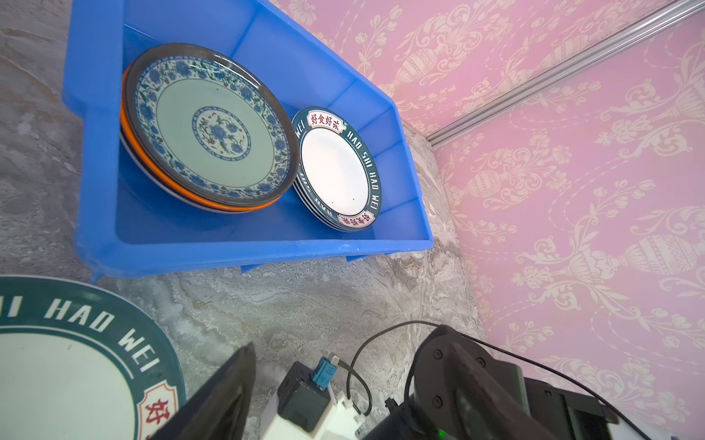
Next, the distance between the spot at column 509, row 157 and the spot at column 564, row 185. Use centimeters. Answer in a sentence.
Measured in 3D, the distance from the spot at column 509, row 157 to the spot at column 564, row 185 is 15.4 cm.
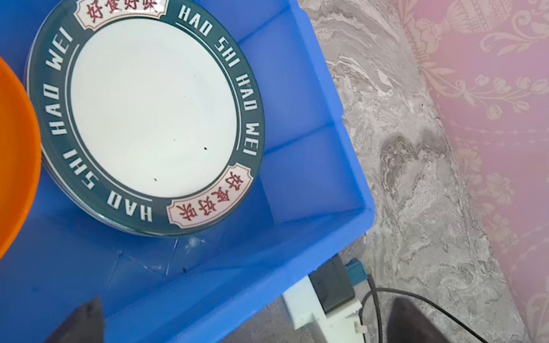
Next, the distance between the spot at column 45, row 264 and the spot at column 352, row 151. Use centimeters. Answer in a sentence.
Measured in 3D, the distance from the spot at column 45, row 264 to the spot at column 352, row 151 is 21.5 cm.
